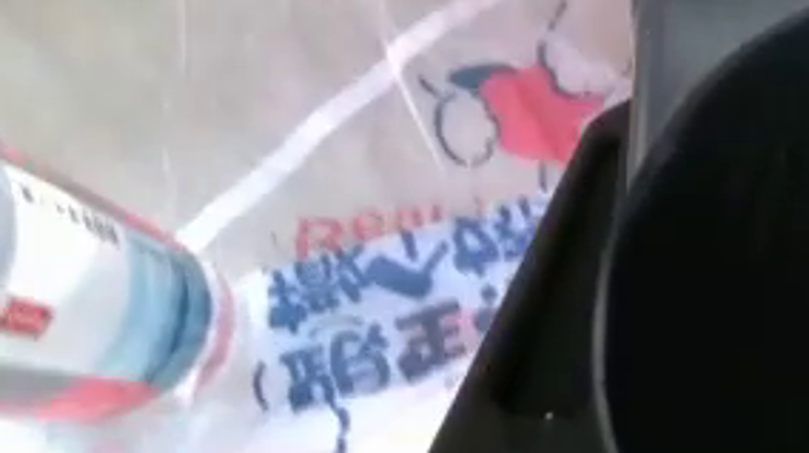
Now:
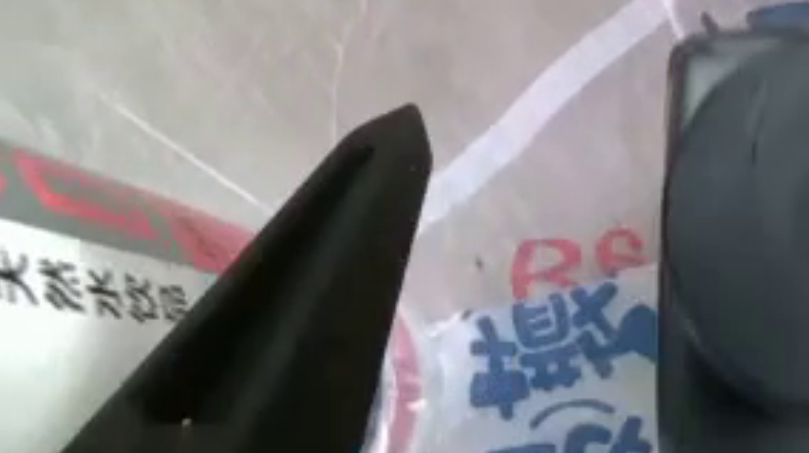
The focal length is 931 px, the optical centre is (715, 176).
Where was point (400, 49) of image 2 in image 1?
[210, 101]
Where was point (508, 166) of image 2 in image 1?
[289, 174]
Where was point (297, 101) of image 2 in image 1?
[138, 137]
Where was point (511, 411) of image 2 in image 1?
[296, 328]
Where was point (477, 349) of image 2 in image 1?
[271, 291]
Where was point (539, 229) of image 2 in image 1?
[313, 213]
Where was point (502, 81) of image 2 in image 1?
[283, 120]
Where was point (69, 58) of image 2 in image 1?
out of view
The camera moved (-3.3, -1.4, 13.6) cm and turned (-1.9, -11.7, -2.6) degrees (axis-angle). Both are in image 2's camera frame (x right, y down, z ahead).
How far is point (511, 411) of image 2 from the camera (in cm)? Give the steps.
Same point in image 1: (296, 328)
Lens distortion: small
Without the rotation = (296, 328) rotated by (1.9, 11.7, 2.6) degrees = (504, 274)
Disparity in y = 274 − 411 = -137 px
Pixels from centre = 274 − 176 = 98 px
Depth = (focal length × move down − pixels from centre × move ahead) / disparity = (931 × (-1.4) − 98 × 13.6) / (-137) = (-1303.4 − 1332.8) / (-137) = -2636.2 / (-137) = 19.2 cm
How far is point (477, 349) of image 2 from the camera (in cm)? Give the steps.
Same point in image 1: (271, 291)
Lens distortion: small
Without the rotation = (271, 291) rotated by (1.9, 11.7, 2.6) degrees = (484, 238)
Disparity in y = 238 − 349 = -111 px
Pixels from centre = 238 − 176 = 62 px
Depth = (focal length × move down − pixels from centre × move ahead) / disparity = (931 × (-1.4) − 62 × 13.6) / (-111) = (-1303.4 − 843.2) / (-111) = -2146.6 / (-111) = 19.3 cm
